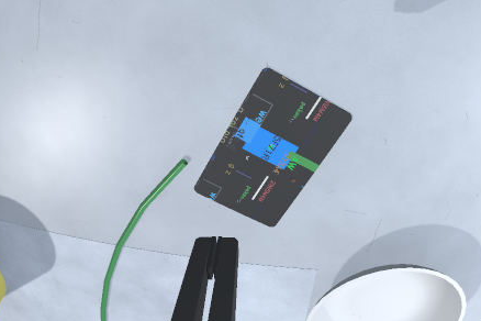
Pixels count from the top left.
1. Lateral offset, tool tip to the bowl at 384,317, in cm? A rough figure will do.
Right 9 centimetres.
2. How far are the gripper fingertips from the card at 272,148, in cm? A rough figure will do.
11 centimetres.
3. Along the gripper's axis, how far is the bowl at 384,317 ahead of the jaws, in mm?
97 millimetres.
